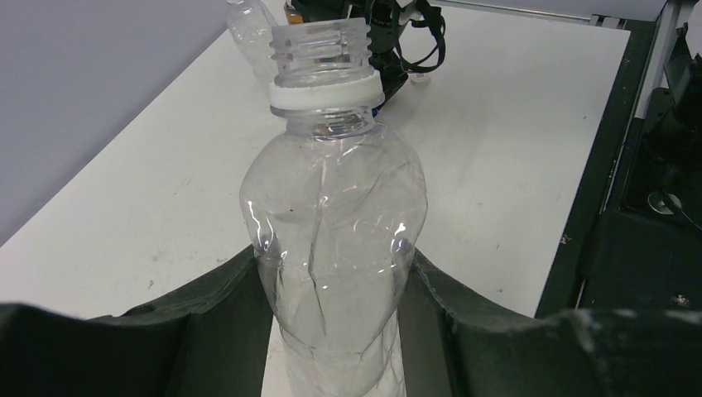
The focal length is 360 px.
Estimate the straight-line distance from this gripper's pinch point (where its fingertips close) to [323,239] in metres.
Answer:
0.050

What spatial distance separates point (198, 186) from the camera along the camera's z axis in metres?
0.531

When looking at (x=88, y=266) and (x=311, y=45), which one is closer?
(x=311, y=45)

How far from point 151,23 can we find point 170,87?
0.110 m

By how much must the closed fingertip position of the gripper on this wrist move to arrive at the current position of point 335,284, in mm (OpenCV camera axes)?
(1, 6, -47)

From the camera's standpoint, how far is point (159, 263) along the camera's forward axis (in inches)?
18.66

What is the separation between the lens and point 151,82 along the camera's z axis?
2.174ft

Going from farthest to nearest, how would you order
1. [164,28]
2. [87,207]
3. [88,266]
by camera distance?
1. [164,28]
2. [87,207]
3. [88,266]

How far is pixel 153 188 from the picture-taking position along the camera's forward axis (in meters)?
0.547

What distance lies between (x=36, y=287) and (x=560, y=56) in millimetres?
823

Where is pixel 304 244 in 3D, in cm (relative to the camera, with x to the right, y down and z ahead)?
(-1.3, 1.2, 10.1)

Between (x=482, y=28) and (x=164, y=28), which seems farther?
(x=164, y=28)

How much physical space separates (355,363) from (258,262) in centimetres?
4.5

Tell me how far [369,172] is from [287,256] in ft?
0.111

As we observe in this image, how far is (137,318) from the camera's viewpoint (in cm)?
6.4

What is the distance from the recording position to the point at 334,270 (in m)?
0.102

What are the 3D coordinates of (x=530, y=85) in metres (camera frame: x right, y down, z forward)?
(0.261, -0.169, 0.512)

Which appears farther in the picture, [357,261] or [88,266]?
[88,266]

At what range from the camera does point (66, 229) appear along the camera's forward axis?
536 mm

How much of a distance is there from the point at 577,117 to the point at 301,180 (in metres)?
0.500

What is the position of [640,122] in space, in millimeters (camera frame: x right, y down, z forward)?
(368, -101, 447)

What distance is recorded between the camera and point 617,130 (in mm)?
449

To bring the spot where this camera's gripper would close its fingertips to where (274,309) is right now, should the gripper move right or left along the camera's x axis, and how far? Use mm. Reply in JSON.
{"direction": "left", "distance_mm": 19}

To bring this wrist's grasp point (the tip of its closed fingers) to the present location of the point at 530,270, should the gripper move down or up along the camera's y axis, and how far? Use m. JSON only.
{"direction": "down", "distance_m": 0.056}

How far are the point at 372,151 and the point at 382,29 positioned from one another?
0.287m

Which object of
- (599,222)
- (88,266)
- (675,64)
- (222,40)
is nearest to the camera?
(675,64)

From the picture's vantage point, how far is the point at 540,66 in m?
0.528
